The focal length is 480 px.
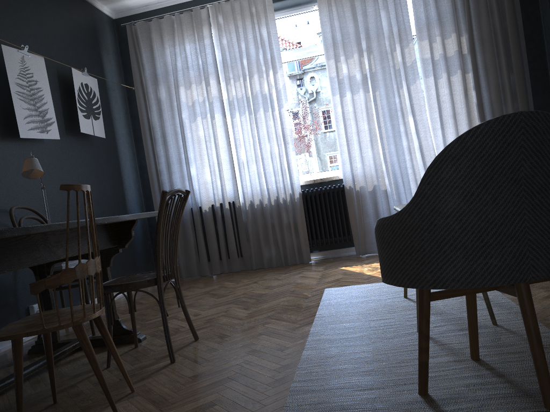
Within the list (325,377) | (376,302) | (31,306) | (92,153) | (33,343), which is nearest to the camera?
(325,377)

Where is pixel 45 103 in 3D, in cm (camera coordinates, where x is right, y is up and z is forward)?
(-179, 86, 372)

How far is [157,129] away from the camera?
16.8ft

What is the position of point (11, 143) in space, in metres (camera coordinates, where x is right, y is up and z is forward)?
(-1.89, 0.50, 3.42)

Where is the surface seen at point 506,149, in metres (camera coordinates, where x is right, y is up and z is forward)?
(0.60, 0.17, 1.24)

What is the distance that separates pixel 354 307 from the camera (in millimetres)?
2743

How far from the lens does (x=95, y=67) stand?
4739mm

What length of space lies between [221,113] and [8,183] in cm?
224

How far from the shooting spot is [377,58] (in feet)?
15.2

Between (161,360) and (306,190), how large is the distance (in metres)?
2.86

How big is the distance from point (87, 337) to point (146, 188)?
3.78 meters

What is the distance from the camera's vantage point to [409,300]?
8.88 feet

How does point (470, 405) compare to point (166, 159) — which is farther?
point (166, 159)

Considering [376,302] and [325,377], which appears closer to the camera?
[325,377]

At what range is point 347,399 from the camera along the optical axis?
1545 millimetres

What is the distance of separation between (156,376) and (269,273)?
2531 millimetres

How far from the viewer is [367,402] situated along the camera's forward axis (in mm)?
1506

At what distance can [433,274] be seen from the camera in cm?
137

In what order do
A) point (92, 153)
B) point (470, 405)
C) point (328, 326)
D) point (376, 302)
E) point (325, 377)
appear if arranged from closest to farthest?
1. point (470, 405)
2. point (325, 377)
3. point (328, 326)
4. point (376, 302)
5. point (92, 153)

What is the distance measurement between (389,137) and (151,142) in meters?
2.48

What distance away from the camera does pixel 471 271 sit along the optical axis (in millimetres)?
1312

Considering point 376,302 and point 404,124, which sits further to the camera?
point 404,124

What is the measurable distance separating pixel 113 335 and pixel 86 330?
0.64 meters
